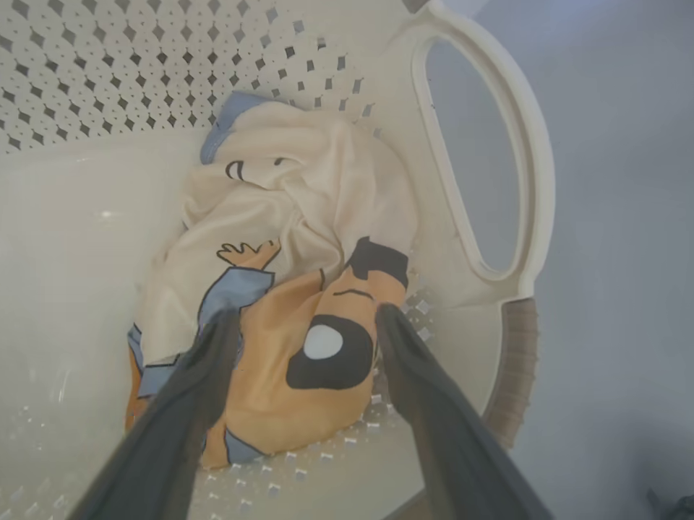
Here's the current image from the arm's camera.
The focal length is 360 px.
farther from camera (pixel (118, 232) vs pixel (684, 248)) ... pixel (684, 248)
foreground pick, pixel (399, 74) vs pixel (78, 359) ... pixel (399, 74)
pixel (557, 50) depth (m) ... 0.381
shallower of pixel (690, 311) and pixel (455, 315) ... pixel (455, 315)
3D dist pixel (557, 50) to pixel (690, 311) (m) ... 0.319
